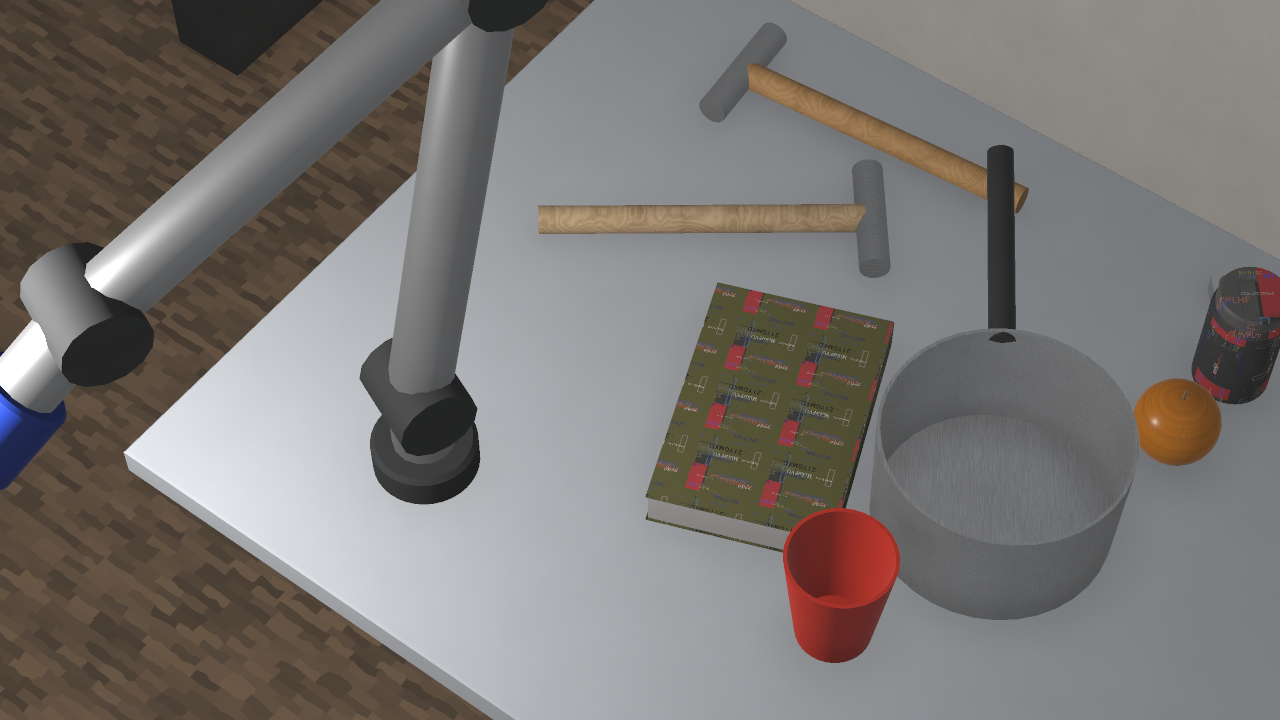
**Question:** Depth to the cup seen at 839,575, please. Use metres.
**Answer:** That's 2.0 m.

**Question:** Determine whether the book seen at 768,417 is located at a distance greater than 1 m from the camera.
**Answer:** Yes

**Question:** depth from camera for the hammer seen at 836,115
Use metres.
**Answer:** Maybe 2.2 m.

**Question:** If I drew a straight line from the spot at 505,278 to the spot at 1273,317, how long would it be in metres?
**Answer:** 0.6 m

